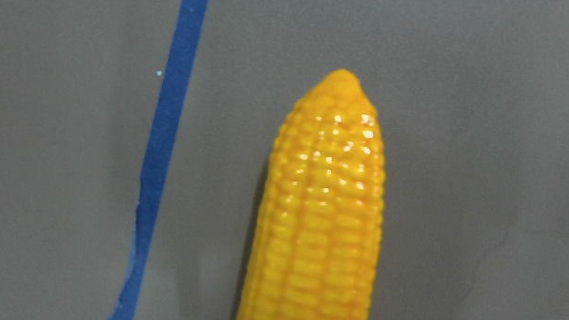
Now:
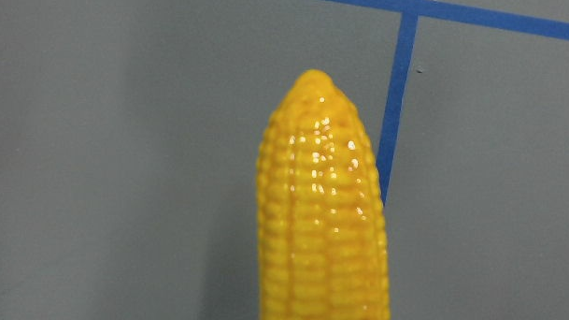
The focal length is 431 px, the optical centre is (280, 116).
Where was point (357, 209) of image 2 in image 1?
moved
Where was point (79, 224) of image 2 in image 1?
out of view
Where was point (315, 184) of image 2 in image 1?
moved
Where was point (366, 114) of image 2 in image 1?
out of view
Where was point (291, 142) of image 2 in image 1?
moved
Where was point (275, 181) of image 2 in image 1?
moved
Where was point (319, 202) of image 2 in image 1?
moved
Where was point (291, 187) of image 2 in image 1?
moved
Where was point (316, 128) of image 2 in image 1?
moved
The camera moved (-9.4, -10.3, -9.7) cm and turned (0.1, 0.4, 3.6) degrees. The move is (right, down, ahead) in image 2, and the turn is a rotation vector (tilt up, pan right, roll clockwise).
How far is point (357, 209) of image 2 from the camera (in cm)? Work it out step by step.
Match in image 1: it moved, so can't triangulate
Depth by eye ≈ 12.4 cm
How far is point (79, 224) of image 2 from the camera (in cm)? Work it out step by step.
Match in image 1: out of view, so can't triangulate
Depth by eye ≈ 26.6 cm
